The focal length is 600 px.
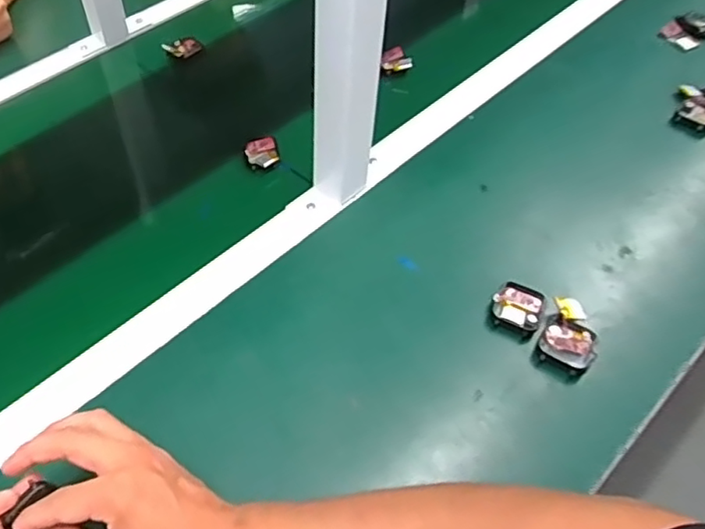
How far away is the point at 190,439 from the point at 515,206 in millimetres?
381

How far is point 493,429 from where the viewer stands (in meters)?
0.486

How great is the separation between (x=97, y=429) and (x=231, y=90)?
786 mm

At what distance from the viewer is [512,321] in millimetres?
528

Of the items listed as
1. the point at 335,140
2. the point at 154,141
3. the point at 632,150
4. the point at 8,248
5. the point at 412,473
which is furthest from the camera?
the point at 8,248

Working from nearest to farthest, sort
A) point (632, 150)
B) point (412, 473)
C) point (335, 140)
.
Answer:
point (412, 473)
point (335, 140)
point (632, 150)

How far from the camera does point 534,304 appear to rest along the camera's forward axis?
539 mm

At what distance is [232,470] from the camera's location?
0.440 meters

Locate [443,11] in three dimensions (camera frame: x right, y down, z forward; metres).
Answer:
(0.255, -0.745, 1.806)

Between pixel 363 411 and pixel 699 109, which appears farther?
pixel 699 109

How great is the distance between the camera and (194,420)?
1.487 feet

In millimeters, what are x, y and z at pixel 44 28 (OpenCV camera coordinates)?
(-519, -399, 917)

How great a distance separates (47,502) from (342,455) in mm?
206

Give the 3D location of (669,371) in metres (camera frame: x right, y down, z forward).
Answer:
(0.245, 0.083, 0.549)

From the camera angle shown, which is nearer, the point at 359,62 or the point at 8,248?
the point at 359,62

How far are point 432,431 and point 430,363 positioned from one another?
5.3cm

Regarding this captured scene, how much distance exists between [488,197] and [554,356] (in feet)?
0.627

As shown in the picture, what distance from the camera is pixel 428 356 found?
509mm

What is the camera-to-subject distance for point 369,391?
0.482 meters

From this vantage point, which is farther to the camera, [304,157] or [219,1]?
[219,1]

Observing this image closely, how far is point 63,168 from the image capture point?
43.05 inches

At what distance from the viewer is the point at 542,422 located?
0.501m

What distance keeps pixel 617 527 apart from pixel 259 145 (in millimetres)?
456
